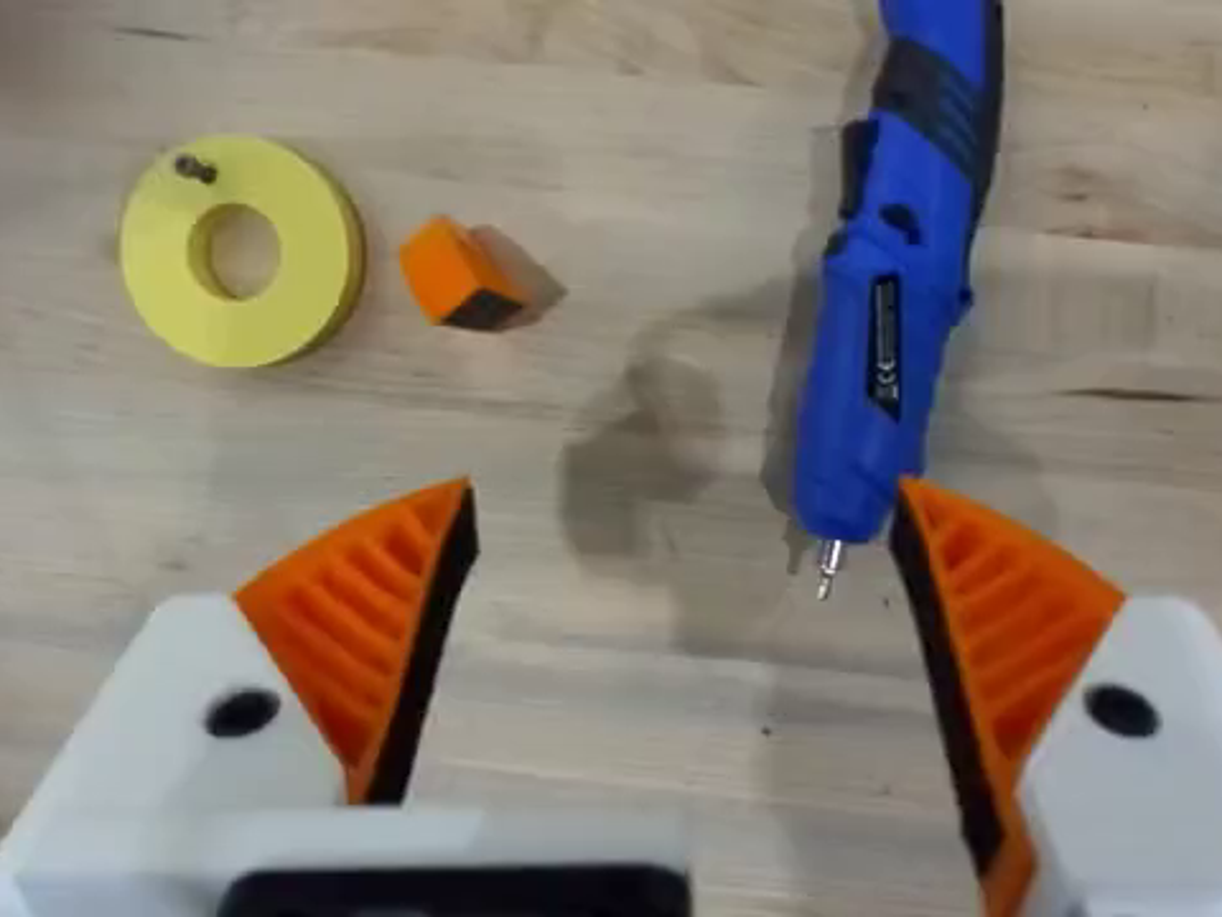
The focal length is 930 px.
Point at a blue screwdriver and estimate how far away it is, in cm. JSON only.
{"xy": [899, 281], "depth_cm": 32.7}
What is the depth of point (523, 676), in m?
0.387
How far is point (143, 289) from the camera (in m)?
0.361
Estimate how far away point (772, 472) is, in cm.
37.6
